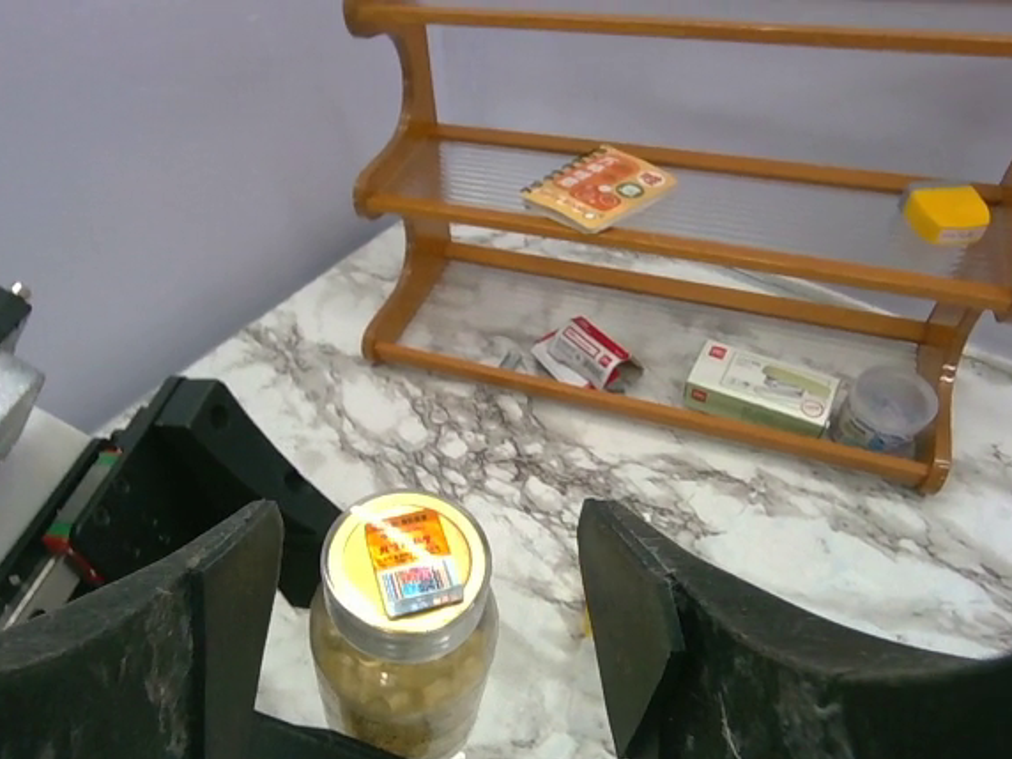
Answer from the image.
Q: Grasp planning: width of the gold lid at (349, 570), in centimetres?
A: 3.8
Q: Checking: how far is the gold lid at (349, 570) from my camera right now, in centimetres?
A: 15.8
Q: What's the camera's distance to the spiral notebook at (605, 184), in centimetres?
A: 54.8
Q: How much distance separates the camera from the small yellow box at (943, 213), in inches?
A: 18.9
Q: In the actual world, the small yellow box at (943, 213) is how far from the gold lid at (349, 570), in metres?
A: 0.516
